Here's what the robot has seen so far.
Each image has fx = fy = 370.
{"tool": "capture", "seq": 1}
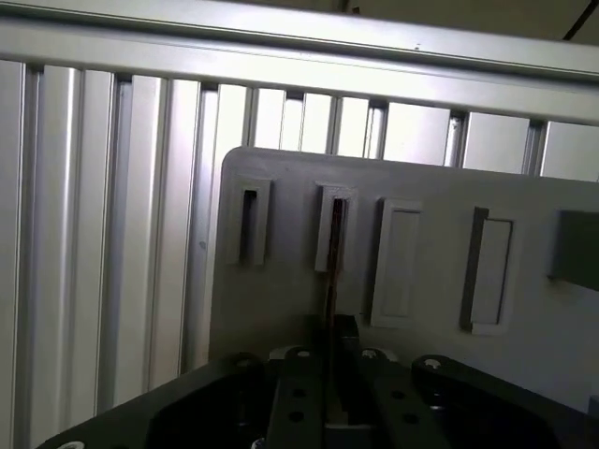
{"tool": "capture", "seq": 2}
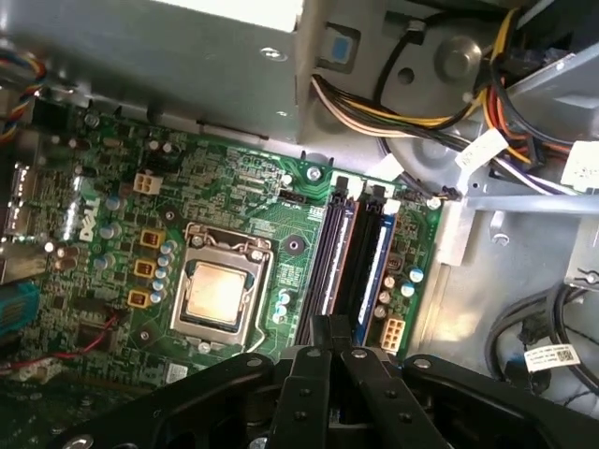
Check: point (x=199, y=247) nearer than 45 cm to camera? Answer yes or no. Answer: yes
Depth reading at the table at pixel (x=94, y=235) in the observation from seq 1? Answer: That's 17.5 cm.
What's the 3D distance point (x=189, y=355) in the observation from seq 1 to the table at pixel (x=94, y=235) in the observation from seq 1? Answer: Somewhere around 7.4 cm.
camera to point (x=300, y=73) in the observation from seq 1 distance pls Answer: Estimated at 17.1 cm.
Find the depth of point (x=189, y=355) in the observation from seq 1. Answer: Maybe 18.3 cm.
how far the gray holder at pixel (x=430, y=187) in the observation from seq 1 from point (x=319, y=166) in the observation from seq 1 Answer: Looks like 5.2 cm.
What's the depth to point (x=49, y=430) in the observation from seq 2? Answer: The camera is 17.5 cm from point (x=49, y=430) in the observation from seq 2.
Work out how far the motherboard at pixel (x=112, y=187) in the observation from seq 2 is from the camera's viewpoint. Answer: Roughly 21.6 cm from the viewpoint.
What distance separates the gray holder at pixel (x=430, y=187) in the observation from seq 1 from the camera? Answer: I'd estimate 16.9 cm.
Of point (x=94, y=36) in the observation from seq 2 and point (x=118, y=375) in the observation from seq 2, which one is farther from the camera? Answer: Point (x=118, y=375) in the observation from seq 2 is the farther one.
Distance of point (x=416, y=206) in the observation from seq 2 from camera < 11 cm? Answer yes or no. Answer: no
